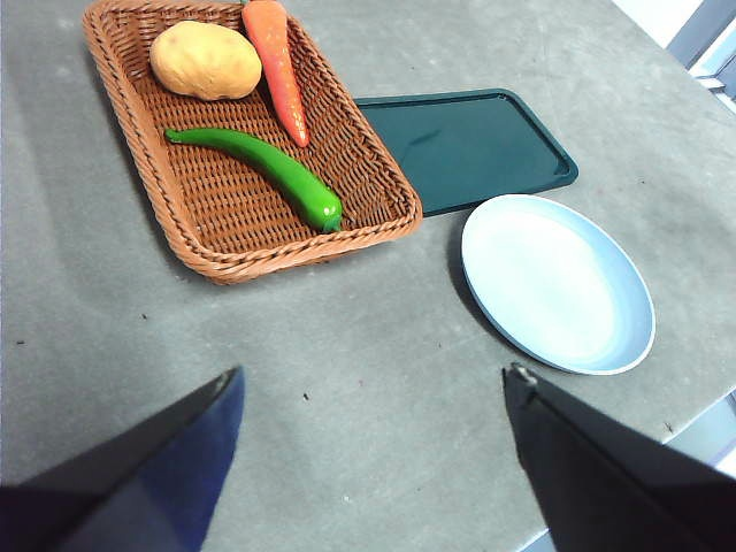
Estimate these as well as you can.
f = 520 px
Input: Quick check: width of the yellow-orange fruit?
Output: 6.3 centimetres
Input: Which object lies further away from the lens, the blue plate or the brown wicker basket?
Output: the blue plate
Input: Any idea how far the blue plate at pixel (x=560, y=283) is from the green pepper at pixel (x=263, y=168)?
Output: 30.2 centimetres
